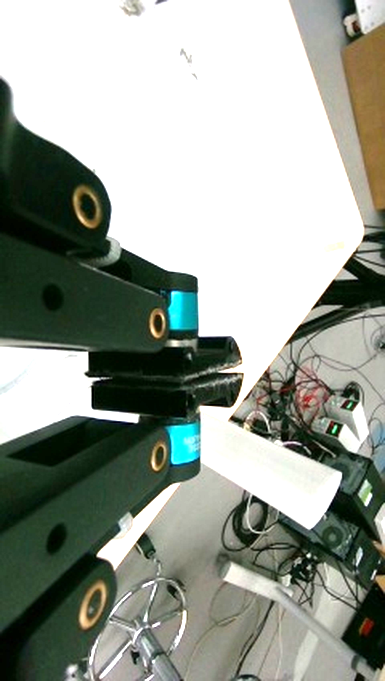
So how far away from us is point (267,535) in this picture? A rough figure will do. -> about 1.6 metres
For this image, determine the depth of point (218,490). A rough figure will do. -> about 1.4 metres
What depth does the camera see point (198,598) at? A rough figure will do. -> about 1.3 metres
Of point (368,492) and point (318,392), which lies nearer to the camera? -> point (368,492)
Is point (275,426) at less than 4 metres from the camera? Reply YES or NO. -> YES
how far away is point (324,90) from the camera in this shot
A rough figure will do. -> about 1.5 metres
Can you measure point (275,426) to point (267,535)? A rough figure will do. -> about 0.5 metres
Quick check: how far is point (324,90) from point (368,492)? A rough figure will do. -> about 1.6 metres
